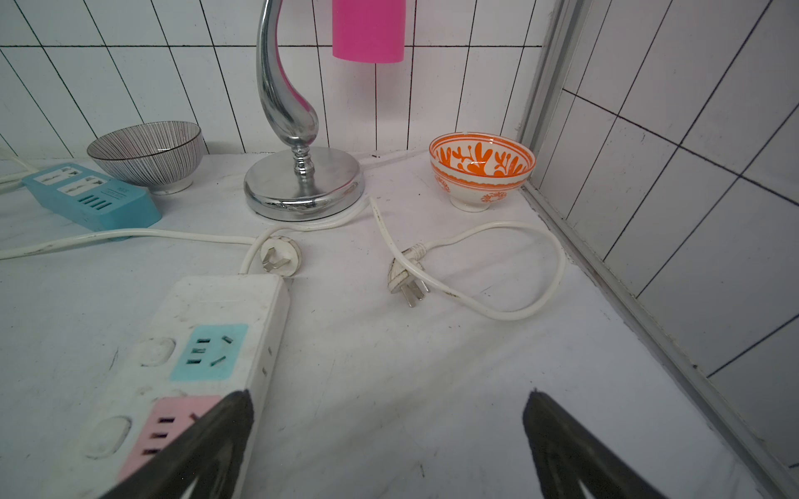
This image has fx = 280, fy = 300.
(1) whats the distance gripper tips -> the plug located at x=281, y=255
Solution: about 18.3 cm
(2) Looking at the gripper, is the orange-patterned bowl located at x=484, y=165 off to its left or its right?
Solution: right
(3) How deep is the power strip located at x=203, y=352 relative to the fingertips, in the gripper's pointing direction?
Solution: about 6.4 cm
(4) Looking down the gripper's axis, how far ahead of the tips is the orange-patterned bowl located at x=484, y=165?
Solution: about 28.9 cm
